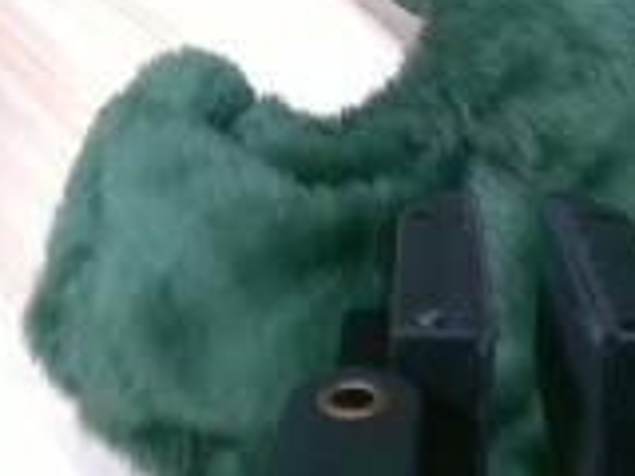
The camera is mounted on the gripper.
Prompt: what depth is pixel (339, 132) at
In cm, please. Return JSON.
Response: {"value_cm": 12.8}

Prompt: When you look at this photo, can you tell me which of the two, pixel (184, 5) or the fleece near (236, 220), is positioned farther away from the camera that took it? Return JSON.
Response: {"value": "pixel (184, 5)"}

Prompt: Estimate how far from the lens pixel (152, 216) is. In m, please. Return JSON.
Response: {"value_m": 0.127}

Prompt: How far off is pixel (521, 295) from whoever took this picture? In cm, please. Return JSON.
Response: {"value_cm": 11.1}

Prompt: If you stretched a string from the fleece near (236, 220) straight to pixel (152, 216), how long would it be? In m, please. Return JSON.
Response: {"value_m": 0.013}

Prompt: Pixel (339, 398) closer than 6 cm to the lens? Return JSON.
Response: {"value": false}

